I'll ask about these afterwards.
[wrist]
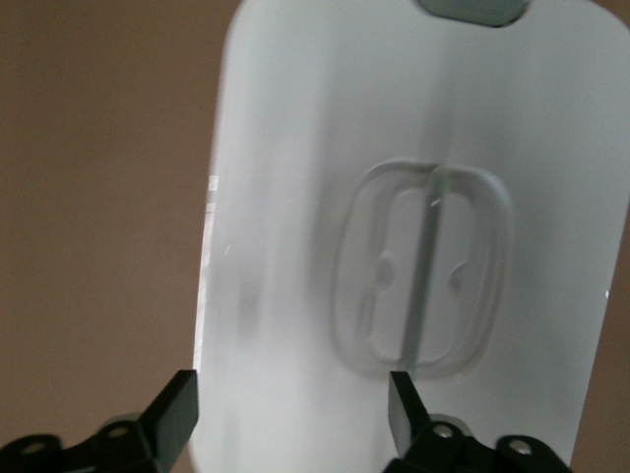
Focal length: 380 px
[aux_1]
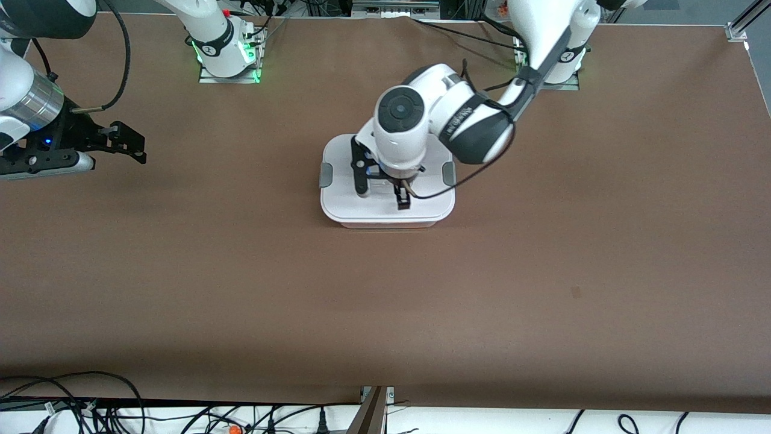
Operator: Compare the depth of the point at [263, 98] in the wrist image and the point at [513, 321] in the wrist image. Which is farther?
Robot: In terms of distance to the camera, between the point at [263, 98] in the wrist image and the point at [513, 321] in the wrist image the larger belongs to the point at [513, 321] in the wrist image.
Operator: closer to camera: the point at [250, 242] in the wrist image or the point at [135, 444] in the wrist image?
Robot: Comparing the point at [250, 242] in the wrist image and the point at [135, 444] in the wrist image, the smaller distance from the camera belongs to the point at [135, 444] in the wrist image.
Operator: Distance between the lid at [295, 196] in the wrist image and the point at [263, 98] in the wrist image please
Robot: The point at [263, 98] in the wrist image lies at a distance from the lid at [295, 196] in the wrist image of about 56 mm.
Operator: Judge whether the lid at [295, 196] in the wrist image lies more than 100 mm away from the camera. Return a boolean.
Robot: true
